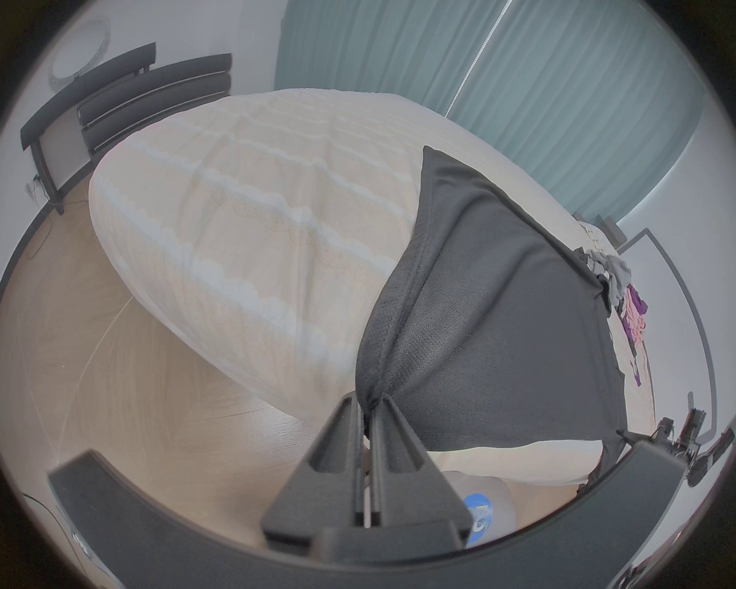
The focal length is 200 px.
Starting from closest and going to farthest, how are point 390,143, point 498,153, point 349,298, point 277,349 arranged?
1. point 277,349
2. point 349,298
3. point 390,143
4. point 498,153

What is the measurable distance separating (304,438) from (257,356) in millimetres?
448

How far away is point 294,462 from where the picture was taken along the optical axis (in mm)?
383

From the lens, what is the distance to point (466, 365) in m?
0.130

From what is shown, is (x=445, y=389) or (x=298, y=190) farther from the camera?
(x=298, y=190)

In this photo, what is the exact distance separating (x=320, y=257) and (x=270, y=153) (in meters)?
0.161

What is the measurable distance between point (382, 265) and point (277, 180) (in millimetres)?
130

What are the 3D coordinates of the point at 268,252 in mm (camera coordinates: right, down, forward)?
(-69, -29, 128)

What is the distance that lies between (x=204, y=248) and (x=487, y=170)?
2.081 feet

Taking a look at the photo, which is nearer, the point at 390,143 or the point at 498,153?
the point at 390,143

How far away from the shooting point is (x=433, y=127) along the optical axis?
1.752 feet

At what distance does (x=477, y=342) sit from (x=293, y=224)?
0.558ft

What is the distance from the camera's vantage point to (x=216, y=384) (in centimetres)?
40.1

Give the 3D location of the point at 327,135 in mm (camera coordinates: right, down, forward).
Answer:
(-58, -234, 243)

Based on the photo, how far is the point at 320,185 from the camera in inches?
6.94

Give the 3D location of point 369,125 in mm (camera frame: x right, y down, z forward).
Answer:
(5, -344, 329)

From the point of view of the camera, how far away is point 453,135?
581mm

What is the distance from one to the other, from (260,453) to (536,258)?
67.7cm

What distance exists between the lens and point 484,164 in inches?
18.56

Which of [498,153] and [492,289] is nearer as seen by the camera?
[492,289]

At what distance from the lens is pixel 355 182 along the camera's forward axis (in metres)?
0.198

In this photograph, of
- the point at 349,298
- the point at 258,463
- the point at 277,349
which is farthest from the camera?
the point at 258,463

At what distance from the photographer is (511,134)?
3.221 feet
